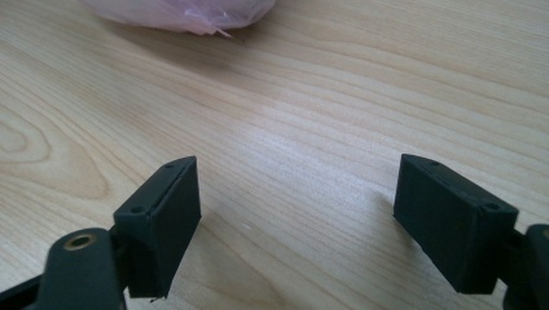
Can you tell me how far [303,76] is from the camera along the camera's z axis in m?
0.14

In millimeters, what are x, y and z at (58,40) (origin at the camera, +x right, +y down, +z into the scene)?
(-125, -67, 163)

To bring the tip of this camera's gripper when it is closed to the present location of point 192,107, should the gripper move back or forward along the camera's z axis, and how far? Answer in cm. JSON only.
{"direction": "forward", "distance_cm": 2.2}

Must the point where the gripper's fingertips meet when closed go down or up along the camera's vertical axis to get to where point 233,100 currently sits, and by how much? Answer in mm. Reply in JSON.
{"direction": "up", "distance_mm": 35}

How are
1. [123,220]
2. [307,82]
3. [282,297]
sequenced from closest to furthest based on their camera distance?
[123,220]
[282,297]
[307,82]

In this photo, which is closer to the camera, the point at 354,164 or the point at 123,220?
the point at 123,220

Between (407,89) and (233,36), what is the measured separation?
97 mm

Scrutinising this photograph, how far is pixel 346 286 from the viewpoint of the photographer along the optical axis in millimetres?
94

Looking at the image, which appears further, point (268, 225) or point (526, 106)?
point (526, 106)

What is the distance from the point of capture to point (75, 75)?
14.8 cm

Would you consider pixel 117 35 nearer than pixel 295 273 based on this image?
No

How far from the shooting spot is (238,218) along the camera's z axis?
0.11m

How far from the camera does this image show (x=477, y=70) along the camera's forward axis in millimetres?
139

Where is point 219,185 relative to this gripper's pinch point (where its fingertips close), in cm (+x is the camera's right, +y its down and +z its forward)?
(-3.1, 0.4, 0.1)

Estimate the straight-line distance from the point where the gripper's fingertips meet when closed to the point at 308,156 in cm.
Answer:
1.1

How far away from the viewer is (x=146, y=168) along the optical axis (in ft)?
0.39

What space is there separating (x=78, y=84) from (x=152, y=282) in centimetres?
12.7

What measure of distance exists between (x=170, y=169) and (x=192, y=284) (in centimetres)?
4.3

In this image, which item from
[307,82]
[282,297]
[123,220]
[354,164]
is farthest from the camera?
[307,82]

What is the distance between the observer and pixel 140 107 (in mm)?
135

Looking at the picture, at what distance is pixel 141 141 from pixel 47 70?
3.11 inches

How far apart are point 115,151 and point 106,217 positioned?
3.0 cm

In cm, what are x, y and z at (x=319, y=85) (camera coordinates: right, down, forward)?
(2.2, -3.4, 13.8)

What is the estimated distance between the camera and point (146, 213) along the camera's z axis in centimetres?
6.1

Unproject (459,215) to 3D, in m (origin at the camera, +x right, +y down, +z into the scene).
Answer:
(0.044, 0.014, 0.065)

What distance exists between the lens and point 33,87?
145 mm
